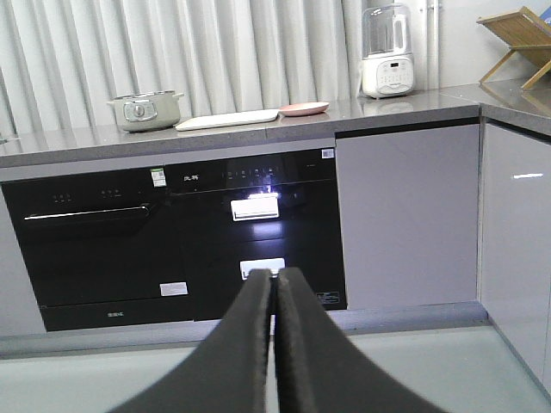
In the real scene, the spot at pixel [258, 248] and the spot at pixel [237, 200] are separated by 0.20 m, point to point.
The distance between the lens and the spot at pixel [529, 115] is 1.07 m.
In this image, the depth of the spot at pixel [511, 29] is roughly 1.64 m.
